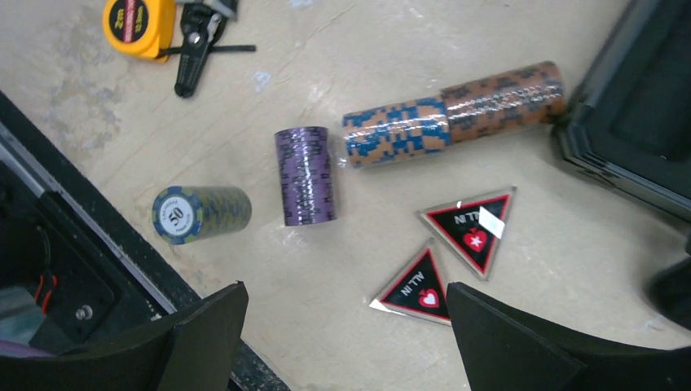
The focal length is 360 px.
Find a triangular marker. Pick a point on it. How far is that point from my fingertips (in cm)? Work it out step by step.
Where the fingertips would meet: pixel (346, 287), depth ~ 14.6 cm
Triangular marker: pixel (466, 221), depth ~ 25.2 cm
Forward = object depth - fingertip depth = 25.2 - 14.6 = 10.6 cm
Right of the fingertips ~ 8.4 cm
Down from the fingertips ~ -2.0 cm
Total distance = sqrt(forward**2 + right**2 + down**2) = sqrt(10.6**2 + 8.4**2 + (-2.0)**2) = 13.7 cm
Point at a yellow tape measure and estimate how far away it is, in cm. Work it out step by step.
Position in the image: (138, 19)
Edges: (103, 30), (173, 30)
Size in the image = 173 - 103 = 70 px
Physical size ~ 5.9 cm
Distance = focal length * physical size / size in the image = 360 * 5.9 / 70 = 30.3 cm
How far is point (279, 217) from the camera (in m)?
0.292
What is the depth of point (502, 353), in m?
0.093
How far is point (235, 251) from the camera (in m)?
0.303
